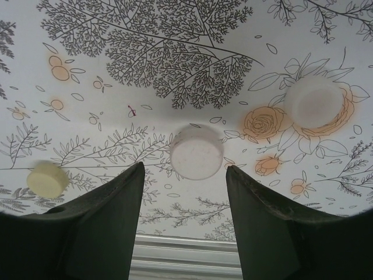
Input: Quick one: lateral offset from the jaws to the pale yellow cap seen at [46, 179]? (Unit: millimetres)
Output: The lateral offset of the pale yellow cap seen at [46, 179] from the gripper fingertips is 113 mm to the left.
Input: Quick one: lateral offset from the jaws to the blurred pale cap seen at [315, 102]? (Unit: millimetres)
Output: The lateral offset of the blurred pale cap seen at [315, 102] from the gripper fingertips is 80 mm to the right.
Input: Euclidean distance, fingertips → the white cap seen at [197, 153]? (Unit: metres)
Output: The straight-line distance between the gripper tips and the white cap seen at [197, 153] is 0.020 m.
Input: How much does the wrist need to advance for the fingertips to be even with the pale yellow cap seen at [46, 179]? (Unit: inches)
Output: The fingertips would draw even with the pale yellow cap seen at [46, 179] after a forward move of 0.5 in.
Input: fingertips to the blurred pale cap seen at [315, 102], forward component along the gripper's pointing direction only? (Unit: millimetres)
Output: To be level with the blurred pale cap seen at [315, 102], the gripper must still advance 26 mm.
